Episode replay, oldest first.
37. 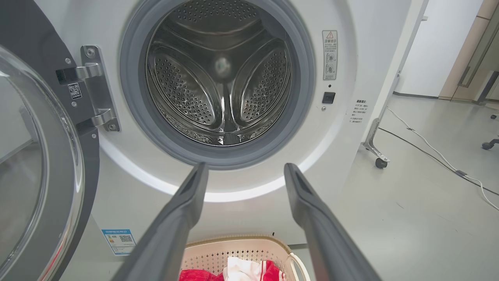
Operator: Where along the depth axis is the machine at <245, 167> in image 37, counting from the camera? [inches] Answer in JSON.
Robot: {"estimate_in": 16.1}
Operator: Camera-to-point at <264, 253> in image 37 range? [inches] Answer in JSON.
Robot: {"estimate_in": 18.2}
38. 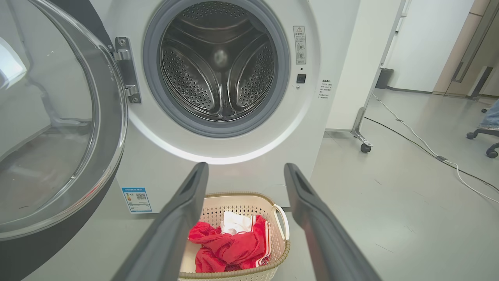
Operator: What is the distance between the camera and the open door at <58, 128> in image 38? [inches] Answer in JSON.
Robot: {"estimate_in": 10.2}
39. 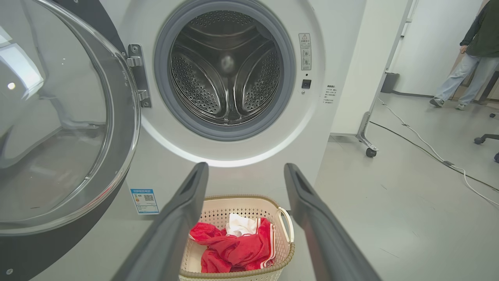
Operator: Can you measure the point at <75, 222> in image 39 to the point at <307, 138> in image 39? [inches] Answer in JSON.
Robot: {"estimate_in": 20.3}
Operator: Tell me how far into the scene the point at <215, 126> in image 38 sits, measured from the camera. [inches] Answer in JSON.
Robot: {"estimate_in": 19.7}
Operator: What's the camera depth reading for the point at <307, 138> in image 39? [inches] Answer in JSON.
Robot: {"estimate_in": 20.5}
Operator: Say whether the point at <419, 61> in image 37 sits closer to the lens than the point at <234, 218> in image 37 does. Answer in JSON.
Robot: {"estimate": false}
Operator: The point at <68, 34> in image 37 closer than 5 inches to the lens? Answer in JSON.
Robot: {"estimate": false}
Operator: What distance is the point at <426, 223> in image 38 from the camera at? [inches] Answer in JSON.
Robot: {"estimate_in": 27.3}
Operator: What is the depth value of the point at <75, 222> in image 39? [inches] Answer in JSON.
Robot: {"estimate_in": 11.6}
